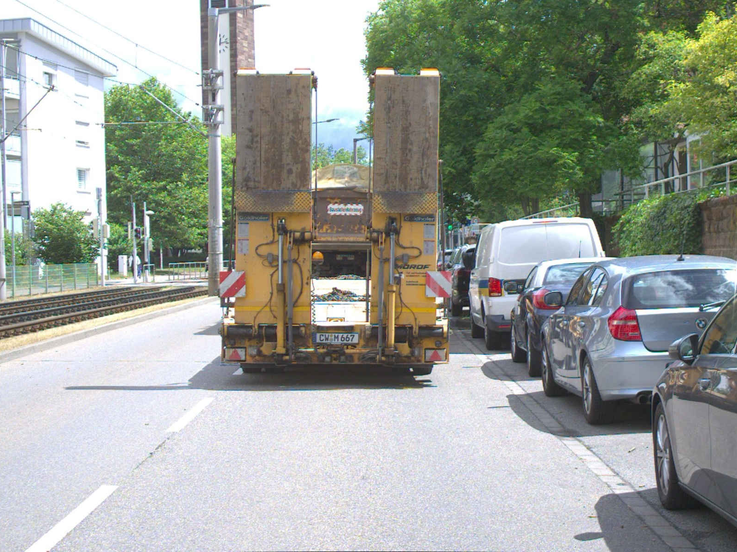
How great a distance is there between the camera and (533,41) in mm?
29259

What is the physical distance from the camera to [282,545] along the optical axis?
828cm

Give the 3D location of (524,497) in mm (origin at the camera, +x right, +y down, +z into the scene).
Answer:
(981, 1386, 9945)

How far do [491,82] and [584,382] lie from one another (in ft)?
50.1

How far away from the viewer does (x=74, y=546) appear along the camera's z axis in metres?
8.13

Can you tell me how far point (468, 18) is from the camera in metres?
31.4

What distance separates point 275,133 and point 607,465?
6807 mm

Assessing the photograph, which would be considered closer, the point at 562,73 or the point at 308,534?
the point at 308,534

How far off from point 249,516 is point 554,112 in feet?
63.5

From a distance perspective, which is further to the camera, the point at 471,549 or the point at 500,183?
the point at 500,183

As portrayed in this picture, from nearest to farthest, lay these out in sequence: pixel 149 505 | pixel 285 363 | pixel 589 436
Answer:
pixel 149 505 → pixel 589 436 → pixel 285 363

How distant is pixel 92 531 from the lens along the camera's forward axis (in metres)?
8.59

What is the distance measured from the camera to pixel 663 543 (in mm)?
8373

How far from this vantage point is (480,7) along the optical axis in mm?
29999

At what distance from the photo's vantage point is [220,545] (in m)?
8.23

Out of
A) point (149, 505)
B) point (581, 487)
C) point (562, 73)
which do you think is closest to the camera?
point (149, 505)

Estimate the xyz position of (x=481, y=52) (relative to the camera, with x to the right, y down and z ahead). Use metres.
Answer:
(2.18, -4.29, 30.48)

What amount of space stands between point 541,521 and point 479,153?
20.9m

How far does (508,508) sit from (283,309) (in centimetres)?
793

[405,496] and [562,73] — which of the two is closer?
[405,496]

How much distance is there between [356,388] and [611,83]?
1717 cm

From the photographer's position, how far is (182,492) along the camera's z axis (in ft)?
32.7

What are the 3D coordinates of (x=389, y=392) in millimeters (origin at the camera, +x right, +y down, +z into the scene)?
(226, 1245, 16985)
